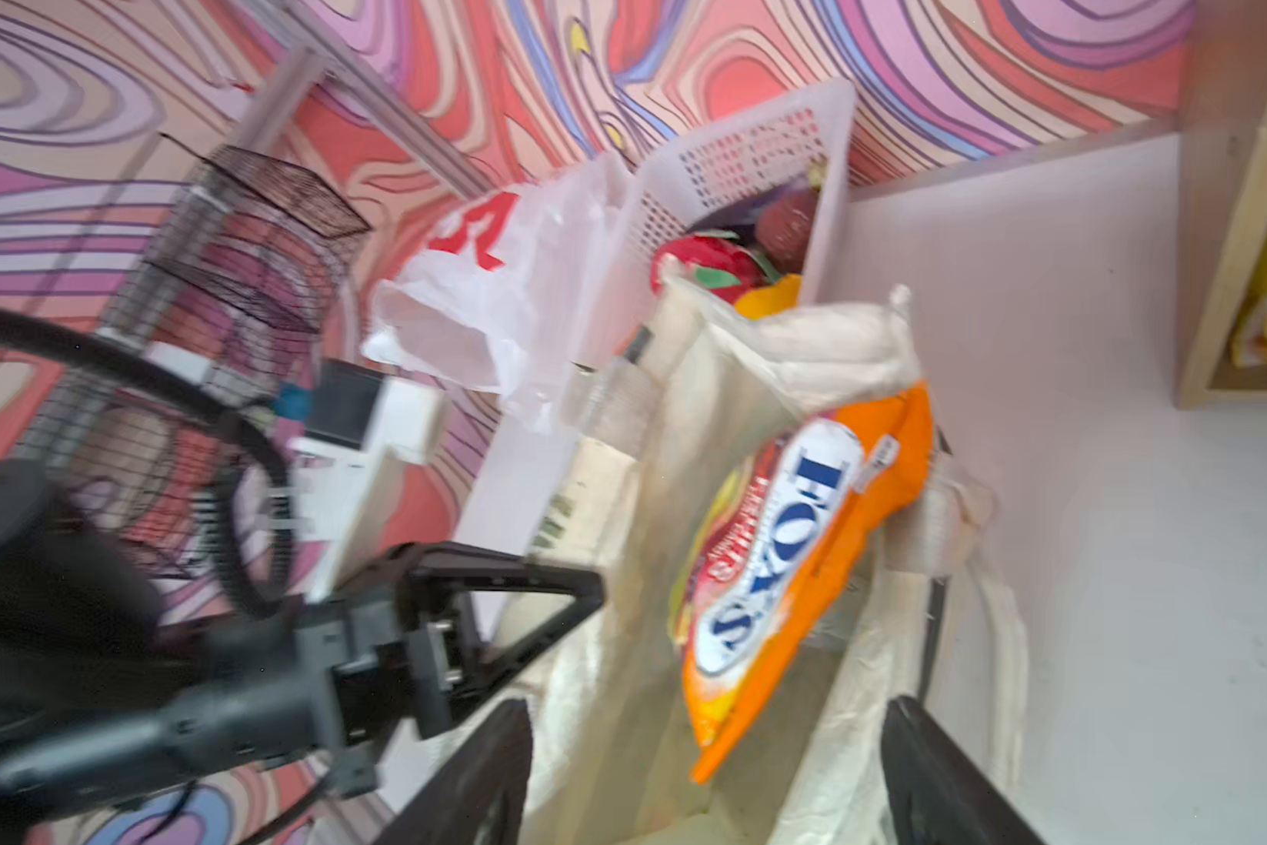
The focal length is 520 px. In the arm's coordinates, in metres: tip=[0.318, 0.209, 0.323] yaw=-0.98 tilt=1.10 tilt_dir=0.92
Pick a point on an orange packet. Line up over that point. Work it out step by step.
Orange packet: at (850, 467)
Spot straight below the gripper: (872, 737)
Error right in the picture ≈ 0.015 m, ignoring height (the point only appears left of the landing spot because of the viewpoint)
Error up in the picture ≈ 0.075 m
Picture right, in the arm's axes = (cos(yaw), sin(yaw)) = (cos(-0.98), sin(-0.98)) = (0.557, -0.830)
Picture up, in the arm's axes = (-sin(yaw), cos(yaw)) = (0.830, 0.557)
Move = error right × picture right + error up × picture up = 0.015 × (0.557, -0.830) + 0.075 × (0.830, 0.557) = (0.071, 0.029) m
Goal = tip + move = (0.318, 0.209) + (0.071, 0.029) = (0.389, 0.238) m
Distance to move = √(0.071² + 0.029²) = 0.077 m
Already lined up (within 0.02 m)? 0.077 ≥ 0.02, so no
